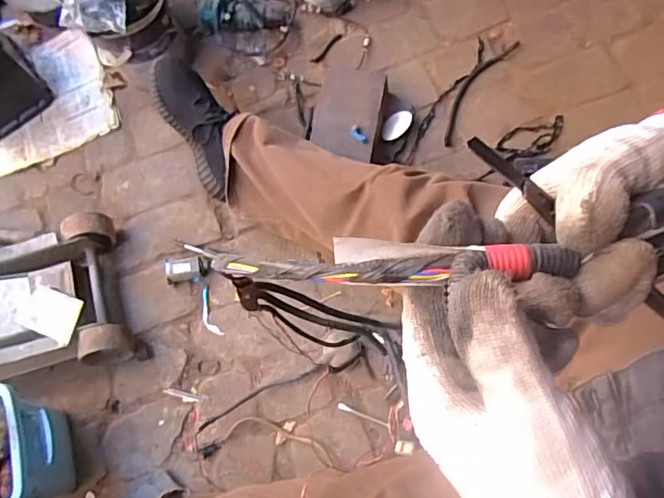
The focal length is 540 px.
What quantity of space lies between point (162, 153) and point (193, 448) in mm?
556

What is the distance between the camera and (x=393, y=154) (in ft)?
3.317

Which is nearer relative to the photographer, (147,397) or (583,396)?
(583,396)

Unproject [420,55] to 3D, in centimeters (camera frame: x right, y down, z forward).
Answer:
(17.8, -37.8, 109.3)

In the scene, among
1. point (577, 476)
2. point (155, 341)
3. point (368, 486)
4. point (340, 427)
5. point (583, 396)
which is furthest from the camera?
point (155, 341)

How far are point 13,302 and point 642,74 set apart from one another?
3.941 feet

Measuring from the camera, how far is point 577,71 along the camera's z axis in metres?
1.034

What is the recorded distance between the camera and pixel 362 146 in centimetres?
96.9

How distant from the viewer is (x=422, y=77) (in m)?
1.075

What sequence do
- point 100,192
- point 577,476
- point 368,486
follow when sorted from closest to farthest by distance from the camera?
point 577,476 → point 368,486 → point 100,192

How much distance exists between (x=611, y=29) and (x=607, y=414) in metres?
0.924

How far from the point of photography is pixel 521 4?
1.099m

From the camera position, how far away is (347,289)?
903 millimetres

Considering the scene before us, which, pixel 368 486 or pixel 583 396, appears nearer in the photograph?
pixel 583 396

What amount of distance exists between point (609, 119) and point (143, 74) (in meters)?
0.885

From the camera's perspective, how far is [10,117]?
1104 mm

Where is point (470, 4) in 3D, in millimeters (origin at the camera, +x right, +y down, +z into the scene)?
(281, -485, 1113)

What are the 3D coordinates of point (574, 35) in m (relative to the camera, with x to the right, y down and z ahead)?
(0.476, -0.413, 1.063)

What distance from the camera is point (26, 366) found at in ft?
2.977

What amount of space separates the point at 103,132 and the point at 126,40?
18.8cm

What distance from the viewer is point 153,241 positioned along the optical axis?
1012 mm

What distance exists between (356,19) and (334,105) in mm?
229
